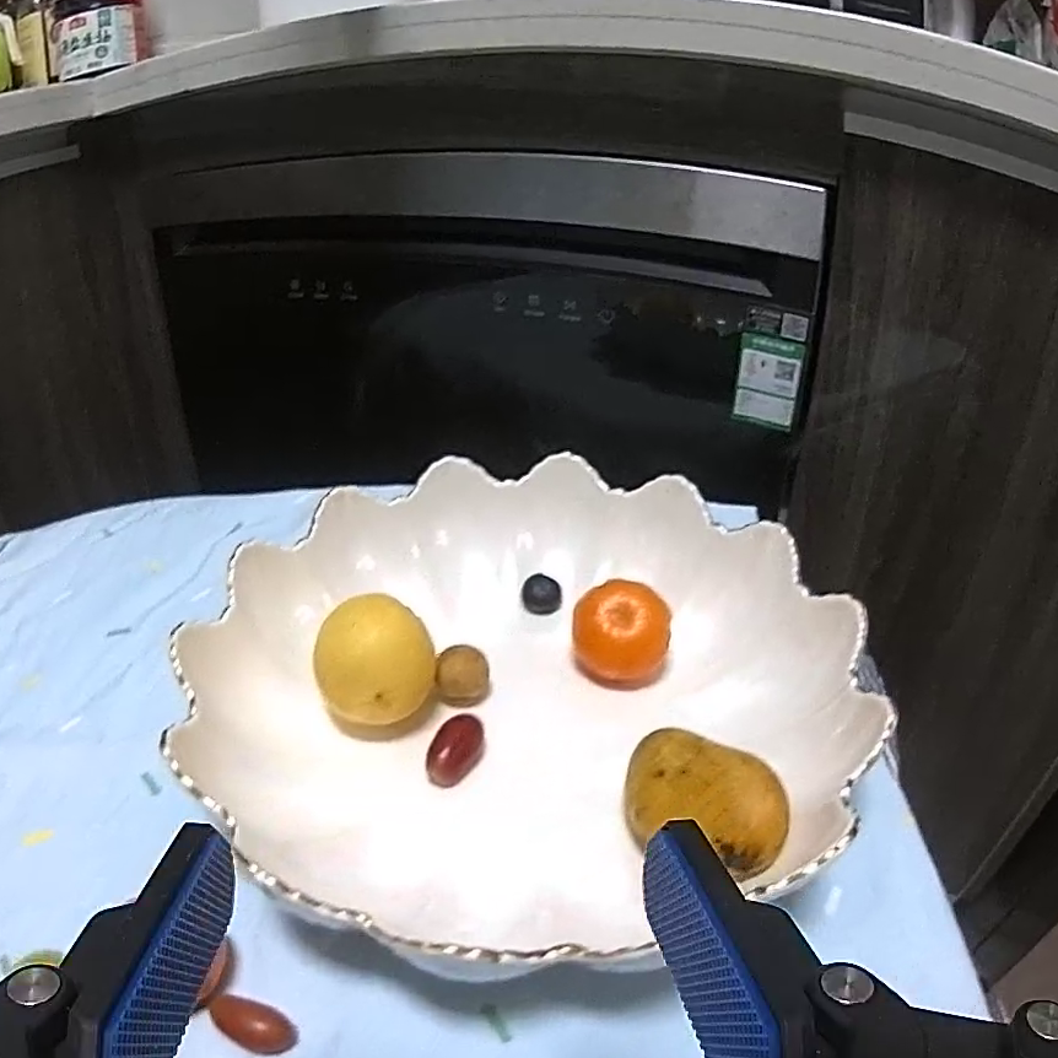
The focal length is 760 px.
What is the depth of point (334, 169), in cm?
50.9
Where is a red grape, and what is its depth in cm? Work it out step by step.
Location: (454, 749)
Opposite edges: (428, 780), (480, 721)
Span in the image = sqrt((480 - 428)^2 + (780 - 721)^2) = 79 px
Actual span: about 3.3 cm
Depth = focal length * actual span / span in the image = 760 * 3.3 / 79 = 31.7 cm
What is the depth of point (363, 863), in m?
0.28
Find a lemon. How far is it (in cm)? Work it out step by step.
Location: (374, 663)
Opposite edges: (371, 593), (379, 730)
Span in the image = sqrt((379 - 371)^2 + (730 - 593)^2) = 137 px
Actual span: about 5.8 cm
Depth = focal length * actual span / span in the image = 760 * 5.8 / 137 = 32.2 cm
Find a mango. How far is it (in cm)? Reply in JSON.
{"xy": [706, 789], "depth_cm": 24.9}
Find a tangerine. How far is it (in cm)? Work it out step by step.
Location: (620, 632)
Opposite edges: (618, 687), (624, 579)
Span in the image = sqrt((624 - 618)^2 + (687 - 579)^2) = 108 px
Actual span: about 4.9 cm
Depth = focal length * actual span / span in the image = 760 * 4.9 / 108 = 34.5 cm
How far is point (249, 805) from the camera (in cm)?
26.8
